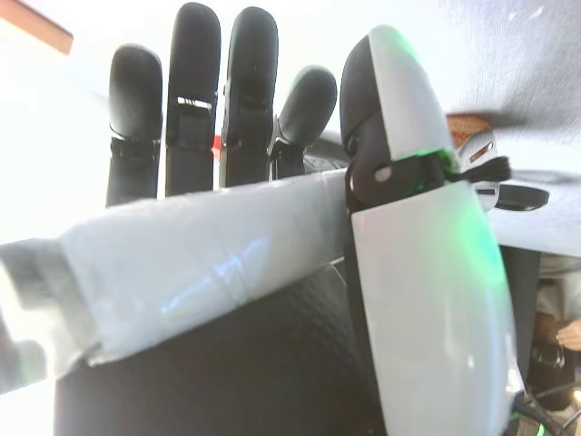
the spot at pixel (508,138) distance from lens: 18.1 centimetres
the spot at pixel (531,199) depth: 22.2 centimetres
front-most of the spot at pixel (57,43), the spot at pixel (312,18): the spot at pixel (312,18)
